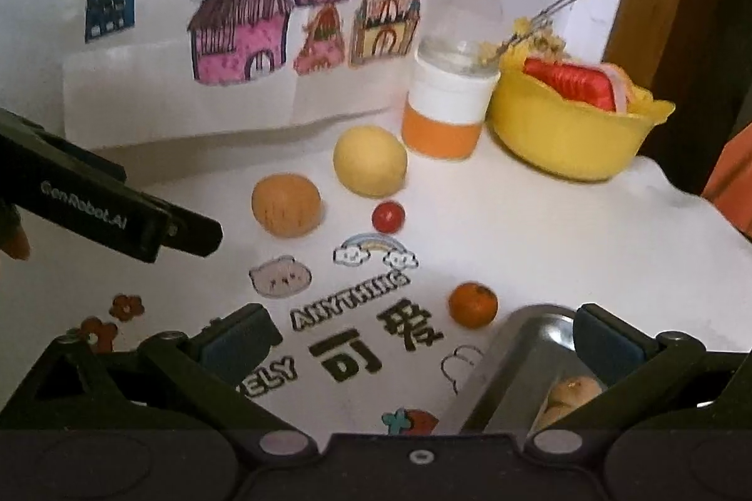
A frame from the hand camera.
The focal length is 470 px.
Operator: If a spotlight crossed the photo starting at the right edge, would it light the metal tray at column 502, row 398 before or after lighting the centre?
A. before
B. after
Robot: A
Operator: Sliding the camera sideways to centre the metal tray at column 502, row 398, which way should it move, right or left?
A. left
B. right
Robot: B
